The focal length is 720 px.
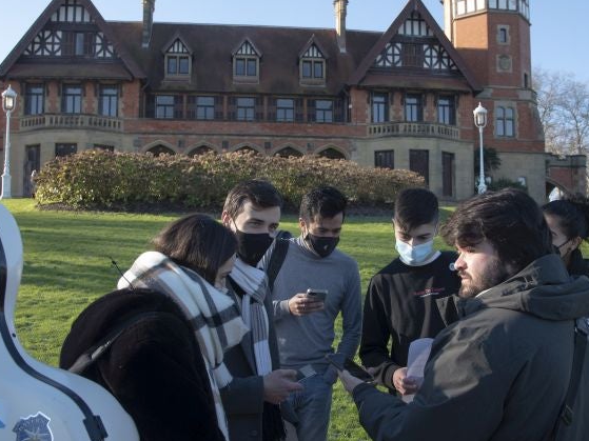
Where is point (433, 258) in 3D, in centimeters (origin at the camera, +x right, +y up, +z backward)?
(83, -23, -422)

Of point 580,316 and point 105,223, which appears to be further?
point 105,223

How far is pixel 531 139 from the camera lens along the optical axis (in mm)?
44615

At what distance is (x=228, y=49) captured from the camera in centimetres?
4168

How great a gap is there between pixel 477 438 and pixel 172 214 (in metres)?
19.6

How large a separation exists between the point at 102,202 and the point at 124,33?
2301cm

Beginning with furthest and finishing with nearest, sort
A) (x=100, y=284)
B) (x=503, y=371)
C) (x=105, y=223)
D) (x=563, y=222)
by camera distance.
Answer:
1. (x=105, y=223)
2. (x=100, y=284)
3. (x=563, y=222)
4. (x=503, y=371)

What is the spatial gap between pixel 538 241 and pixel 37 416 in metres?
1.71

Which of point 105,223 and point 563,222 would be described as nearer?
point 563,222

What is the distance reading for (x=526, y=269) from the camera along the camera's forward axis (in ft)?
7.76

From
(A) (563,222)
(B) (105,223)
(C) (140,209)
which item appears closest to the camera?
(A) (563,222)

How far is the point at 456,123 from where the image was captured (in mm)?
40774

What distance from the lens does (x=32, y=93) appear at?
3779cm

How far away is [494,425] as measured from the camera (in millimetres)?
2175

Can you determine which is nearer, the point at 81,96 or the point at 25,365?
the point at 25,365

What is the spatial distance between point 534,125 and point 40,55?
29070mm

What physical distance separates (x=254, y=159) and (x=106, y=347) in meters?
21.3

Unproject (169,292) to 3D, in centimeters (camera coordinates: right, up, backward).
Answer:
(-45, -26, -258)

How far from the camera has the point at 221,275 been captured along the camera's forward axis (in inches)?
114

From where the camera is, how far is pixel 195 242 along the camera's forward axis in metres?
2.82

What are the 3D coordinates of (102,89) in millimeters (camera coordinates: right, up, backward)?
(-9990, 6808, -38084)

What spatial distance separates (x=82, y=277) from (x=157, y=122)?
28137mm

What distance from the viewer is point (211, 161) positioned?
74.8 ft
